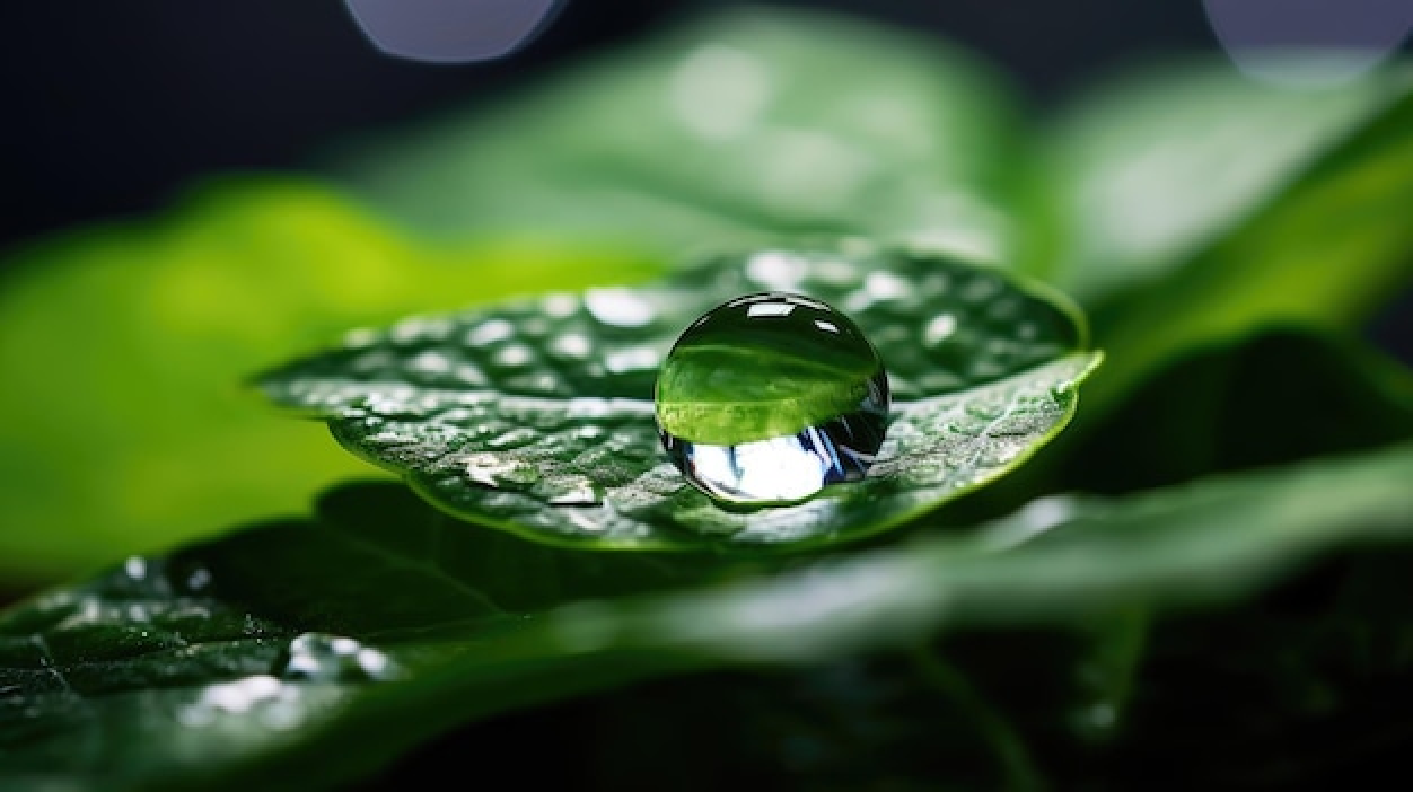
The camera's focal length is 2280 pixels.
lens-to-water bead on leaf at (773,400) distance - 5.8cm
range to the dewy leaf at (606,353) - 6.3cm
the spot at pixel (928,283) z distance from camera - 6.4cm
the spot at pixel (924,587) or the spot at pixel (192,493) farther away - The spot at pixel (192,493)
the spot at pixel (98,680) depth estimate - 5.3cm
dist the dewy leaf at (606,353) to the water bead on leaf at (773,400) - 0.6cm
